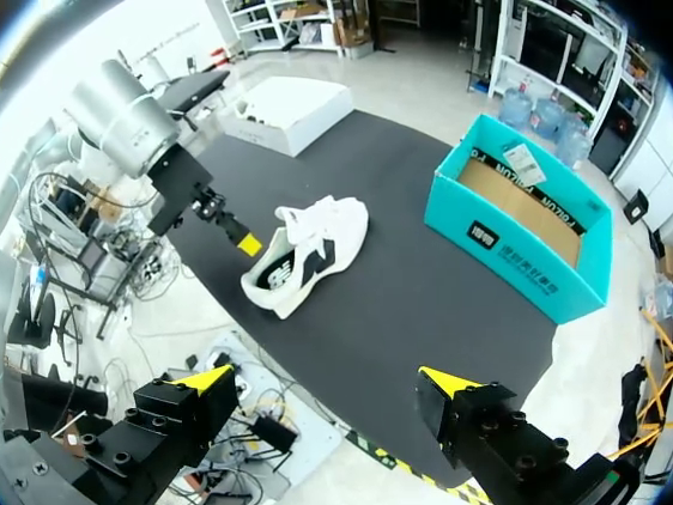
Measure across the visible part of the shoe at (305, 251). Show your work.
Real size ~ 24.5 cm
Opposite edges: (275, 312), (333, 198)
Apparent size = sqrt((333 - 275)**2 + (312 - 198)**2) = 128 px
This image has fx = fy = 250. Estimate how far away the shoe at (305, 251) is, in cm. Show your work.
Depth = focal length * real size / apparent size = 250 * 24.5 / 128 = 47.9 cm
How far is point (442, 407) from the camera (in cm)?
8.0
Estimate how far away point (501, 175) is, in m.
0.512
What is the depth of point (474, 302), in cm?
43.6
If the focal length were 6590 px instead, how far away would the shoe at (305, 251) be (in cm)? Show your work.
Depth = focal length * real size / apparent size = 6590 * 24.5 / 128 = 1261.4 cm
